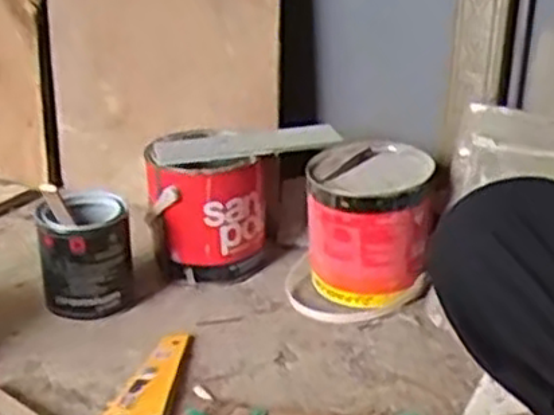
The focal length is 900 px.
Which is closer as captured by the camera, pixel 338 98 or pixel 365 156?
pixel 365 156

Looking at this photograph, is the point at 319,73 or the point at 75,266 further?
the point at 319,73

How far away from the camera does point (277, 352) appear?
3.307 feet

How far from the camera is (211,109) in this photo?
4.281 ft

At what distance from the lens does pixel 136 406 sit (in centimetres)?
90.6

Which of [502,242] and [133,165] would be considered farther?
[133,165]

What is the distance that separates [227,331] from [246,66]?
0.41 m

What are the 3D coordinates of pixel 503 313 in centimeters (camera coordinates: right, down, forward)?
(14.0, 6.6, 54.9)

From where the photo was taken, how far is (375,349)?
3.345 feet

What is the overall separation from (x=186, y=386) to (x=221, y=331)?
0.12m

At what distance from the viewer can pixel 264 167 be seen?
1.13m

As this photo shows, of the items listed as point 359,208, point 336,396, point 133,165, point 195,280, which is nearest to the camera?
point 336,396

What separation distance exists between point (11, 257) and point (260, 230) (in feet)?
1.14

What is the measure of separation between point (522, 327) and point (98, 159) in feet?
3.04

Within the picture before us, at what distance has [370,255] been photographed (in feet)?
3.44

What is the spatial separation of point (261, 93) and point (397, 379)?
0.52 m

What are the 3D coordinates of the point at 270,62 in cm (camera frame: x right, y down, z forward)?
(-0.8, -20.7, 128.8)

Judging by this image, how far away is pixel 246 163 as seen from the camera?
3.672 ft

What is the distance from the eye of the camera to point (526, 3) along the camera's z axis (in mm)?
1115

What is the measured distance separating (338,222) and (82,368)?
33.7 centimetres

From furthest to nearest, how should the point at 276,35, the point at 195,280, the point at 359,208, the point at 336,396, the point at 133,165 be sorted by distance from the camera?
1. the point at 133,165
2. the point at 276,35
3. the point at 195,280
4. the point at 359,208
5. the point at 336,396

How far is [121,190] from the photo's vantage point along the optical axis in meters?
1.44

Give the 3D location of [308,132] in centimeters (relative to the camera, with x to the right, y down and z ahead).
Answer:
(4.2, -9.9, 118.5)
